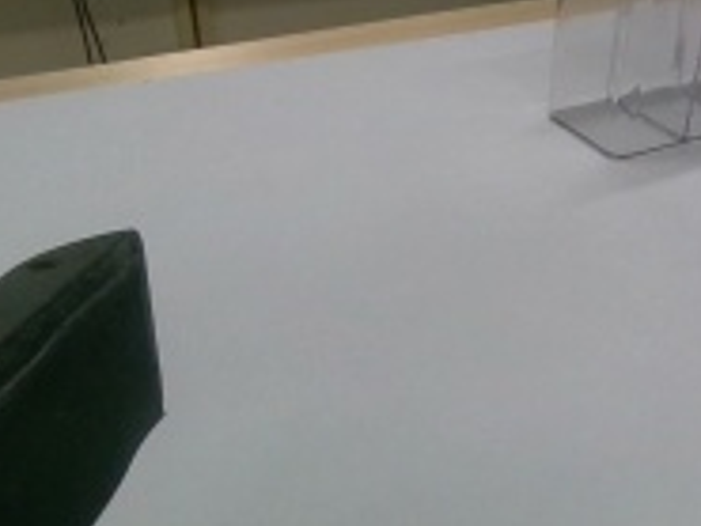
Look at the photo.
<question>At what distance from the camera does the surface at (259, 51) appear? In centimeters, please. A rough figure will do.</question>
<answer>roughly 55 centimetres</answer>
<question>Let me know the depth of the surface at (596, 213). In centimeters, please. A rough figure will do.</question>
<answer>roughly 33 centimetres</answer>
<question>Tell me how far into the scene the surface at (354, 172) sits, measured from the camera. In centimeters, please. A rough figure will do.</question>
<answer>roughly 36 centimetres</answer>
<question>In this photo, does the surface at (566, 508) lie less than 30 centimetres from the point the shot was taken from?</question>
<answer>yep</answer>
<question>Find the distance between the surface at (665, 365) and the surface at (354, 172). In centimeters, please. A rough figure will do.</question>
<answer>roughly 16 centimetres</answer>
